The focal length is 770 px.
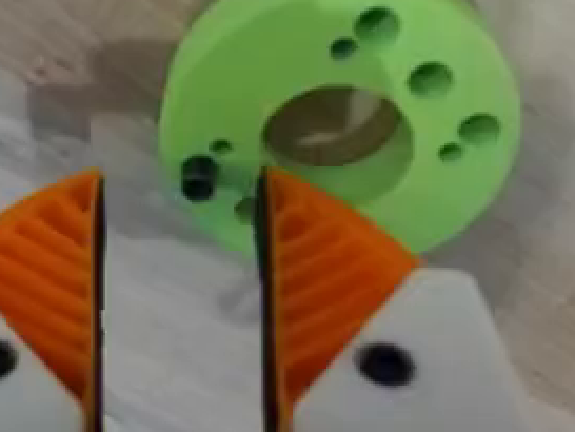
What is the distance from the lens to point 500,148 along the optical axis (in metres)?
0.198

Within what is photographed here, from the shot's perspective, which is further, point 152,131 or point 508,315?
point 508,315

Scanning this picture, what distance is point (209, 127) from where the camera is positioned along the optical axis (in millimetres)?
191

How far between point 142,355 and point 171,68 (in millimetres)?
123

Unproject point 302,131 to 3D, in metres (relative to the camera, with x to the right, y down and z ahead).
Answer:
(0.004, -0.023, 0.215)

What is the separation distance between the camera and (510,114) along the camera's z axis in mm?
192

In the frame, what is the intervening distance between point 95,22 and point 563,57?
12.0cm

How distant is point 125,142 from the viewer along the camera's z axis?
0.217m

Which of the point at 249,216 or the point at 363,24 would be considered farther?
the point at 249,216

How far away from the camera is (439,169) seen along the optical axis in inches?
7.92

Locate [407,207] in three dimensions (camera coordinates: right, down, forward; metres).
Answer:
(0.031, -0.003, 0.211)

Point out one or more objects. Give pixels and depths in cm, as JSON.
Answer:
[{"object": "small black screw", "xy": [201, 180], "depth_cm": 20.2}, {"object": "green disc", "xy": [340, 108], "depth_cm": 21.1}]

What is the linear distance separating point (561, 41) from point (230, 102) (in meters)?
0.085

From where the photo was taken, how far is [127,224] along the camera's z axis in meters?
0.237

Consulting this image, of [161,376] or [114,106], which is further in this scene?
[161,376]

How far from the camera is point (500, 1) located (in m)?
0.196

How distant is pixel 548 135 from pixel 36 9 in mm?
142

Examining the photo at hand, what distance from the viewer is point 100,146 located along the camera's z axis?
21.8cm
